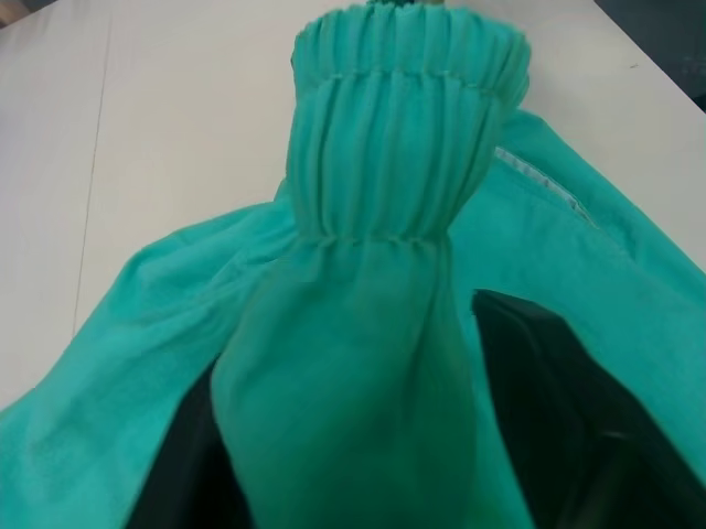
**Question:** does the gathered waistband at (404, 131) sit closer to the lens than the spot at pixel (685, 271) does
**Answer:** yes

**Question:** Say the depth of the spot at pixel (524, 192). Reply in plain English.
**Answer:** Estimated at 202 mm.

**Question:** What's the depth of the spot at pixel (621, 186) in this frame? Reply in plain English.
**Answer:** The camera is 196 mm from the spot at pixel (621, 186).

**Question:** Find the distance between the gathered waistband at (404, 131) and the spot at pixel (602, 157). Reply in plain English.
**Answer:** Somewhere around 174 mm.

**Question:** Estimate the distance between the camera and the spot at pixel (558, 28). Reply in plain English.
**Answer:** Its depth is about 251 mm.

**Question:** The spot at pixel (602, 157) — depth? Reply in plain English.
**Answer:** The spot at pixel (602, 157) sits about 205 mm away.

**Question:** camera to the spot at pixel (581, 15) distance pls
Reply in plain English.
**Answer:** About 252 mm from the camera.

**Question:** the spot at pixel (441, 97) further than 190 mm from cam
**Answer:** no

